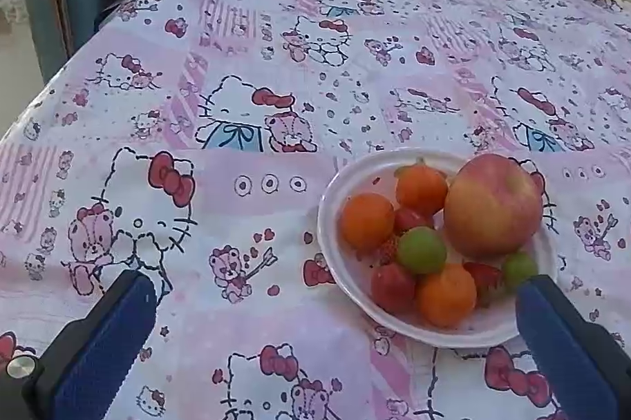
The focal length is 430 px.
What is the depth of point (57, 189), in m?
0.29
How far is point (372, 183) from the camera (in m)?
0.37
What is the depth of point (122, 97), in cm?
37.8
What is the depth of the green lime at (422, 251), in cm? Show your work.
True size ~ 3.3 cm
Edge pixels: (422, 226), (422, 274)
Apparent size = 274 - 226 = 48 px
Distance from the camera = focal length * true size / apparent size = 430 * 3.3 / 48 = 29.6 cm
